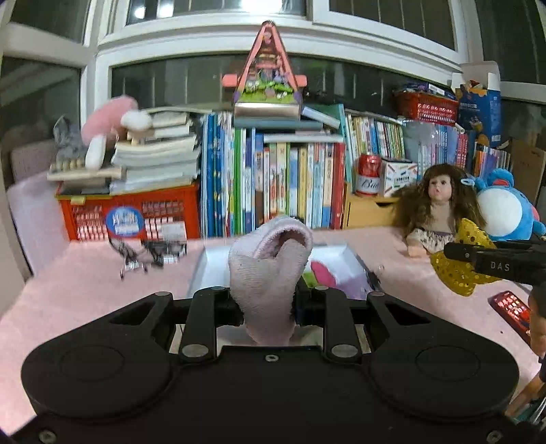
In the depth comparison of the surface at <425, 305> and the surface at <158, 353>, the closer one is the surface at <158, 353>.
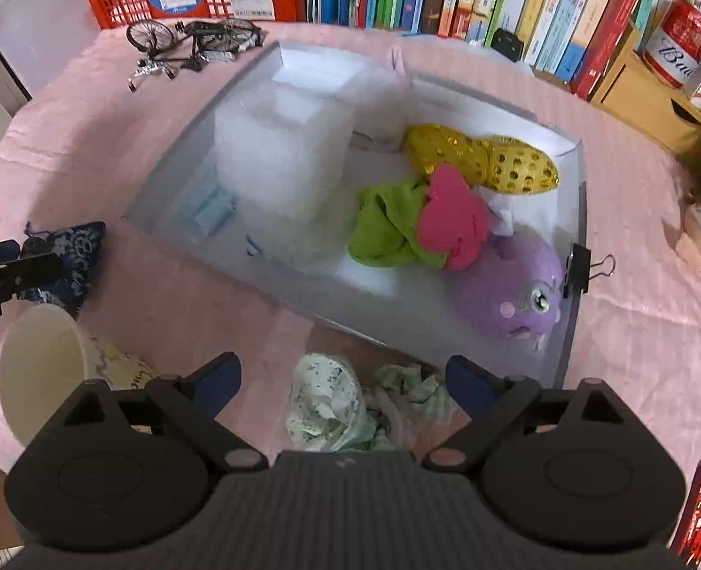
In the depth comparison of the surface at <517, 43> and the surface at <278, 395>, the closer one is the surface at <278, 395>.
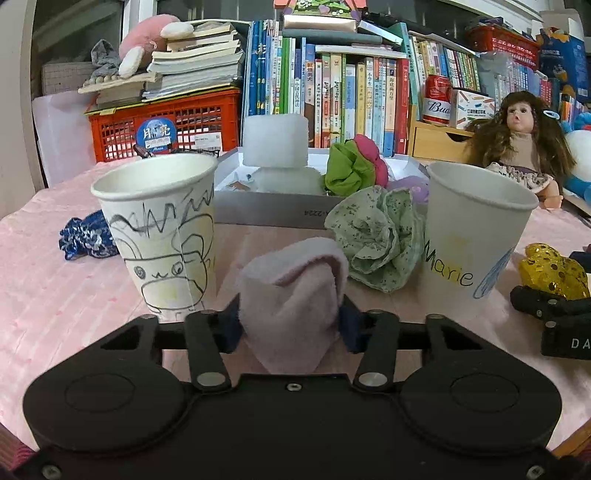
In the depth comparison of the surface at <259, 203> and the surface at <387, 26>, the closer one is the surface at <259, 203>.
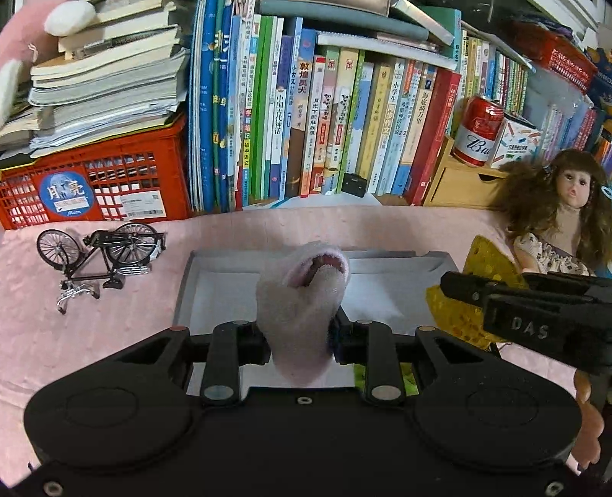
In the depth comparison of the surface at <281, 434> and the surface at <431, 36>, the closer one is the surface at <281, 434>.
